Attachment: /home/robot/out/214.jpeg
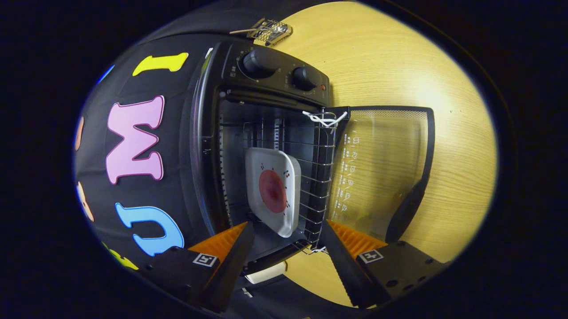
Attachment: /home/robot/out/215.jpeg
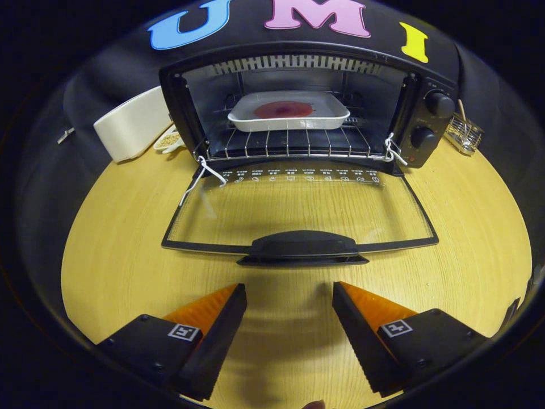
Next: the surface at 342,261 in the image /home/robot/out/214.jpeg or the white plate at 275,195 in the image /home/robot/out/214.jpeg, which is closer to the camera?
surface at 342,261 in the image /home/robot/out/214.jpeg
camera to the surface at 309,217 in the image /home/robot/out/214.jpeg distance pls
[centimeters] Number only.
22.5
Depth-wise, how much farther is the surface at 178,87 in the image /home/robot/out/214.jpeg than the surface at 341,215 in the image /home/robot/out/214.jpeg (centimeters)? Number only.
16.2
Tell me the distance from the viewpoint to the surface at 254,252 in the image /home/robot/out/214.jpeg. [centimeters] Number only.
18.6
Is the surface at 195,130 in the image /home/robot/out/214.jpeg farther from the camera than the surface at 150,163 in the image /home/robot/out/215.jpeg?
no
